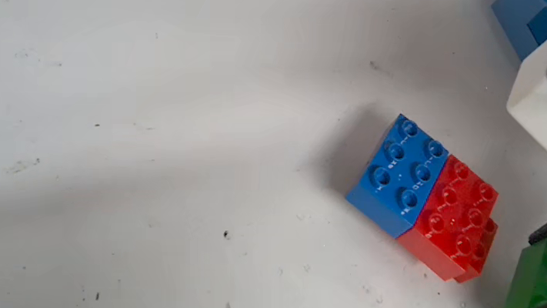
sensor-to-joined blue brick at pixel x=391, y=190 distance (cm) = 25
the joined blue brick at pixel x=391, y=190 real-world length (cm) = 5
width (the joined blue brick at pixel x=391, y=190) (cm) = 3
